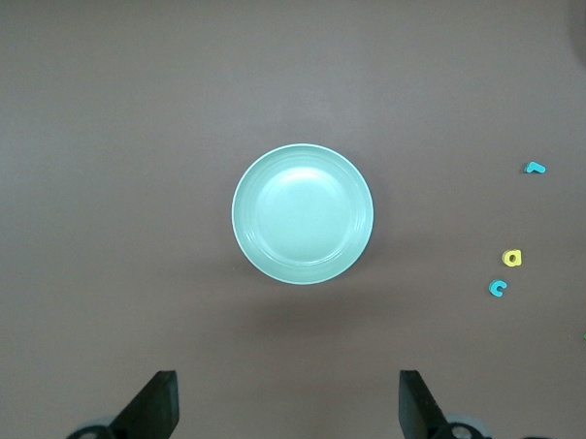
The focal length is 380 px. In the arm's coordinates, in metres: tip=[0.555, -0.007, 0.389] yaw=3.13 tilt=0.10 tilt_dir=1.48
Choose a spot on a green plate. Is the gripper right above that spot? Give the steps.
Green plate: pixel (303, 214)
Spot straight below the gripper: (308, 229)
Error right in the image ~ -0.008 m
Error up in the image ~ 0.021 m
Image right, in the arm's axes = (cos(yaw), sin(yaw)) = (cos(3.13), sin(3.13)) = (-1.000, 0.012)
Image up, in the arm's axes = (-sin(yaw), cos(yaw)) = (-0.012, -1.000)
Move = error right * image right + error up * image up = -0.008 * (-1.000, 0.012) + 0.021 * (-0.012, -1.000) = (0.008, -0.021) m
Goal = tip + move = (0.555, -0.007) + (0.008, -0.021) = (0.563, -0.028) m
Distance to move = sqrt(0.008**2 + (-0.021)**2) = 0.022 m
Lined up (within 0.02 m)? 0.022 >= 0.02, so no
